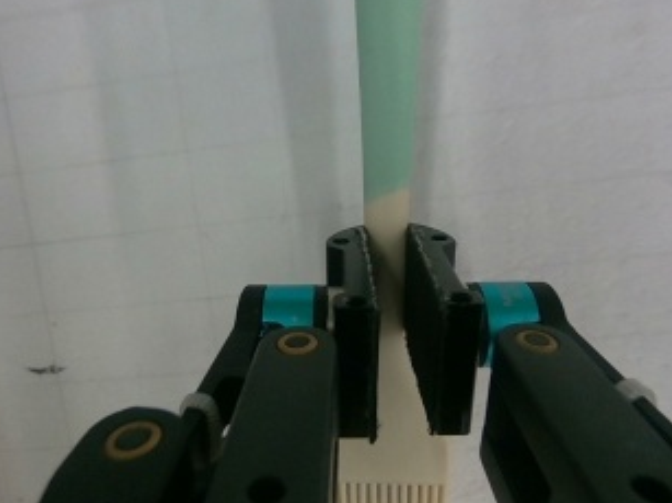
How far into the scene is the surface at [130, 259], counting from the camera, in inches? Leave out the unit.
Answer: 5.1
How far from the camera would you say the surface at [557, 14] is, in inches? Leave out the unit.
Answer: 4.3
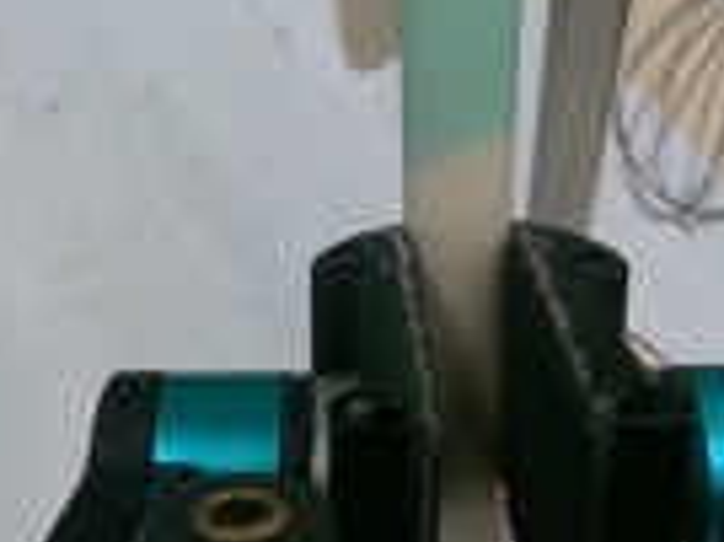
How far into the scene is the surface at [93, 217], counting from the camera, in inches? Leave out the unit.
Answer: 20.9
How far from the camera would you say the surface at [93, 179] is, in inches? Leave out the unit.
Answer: 21.4
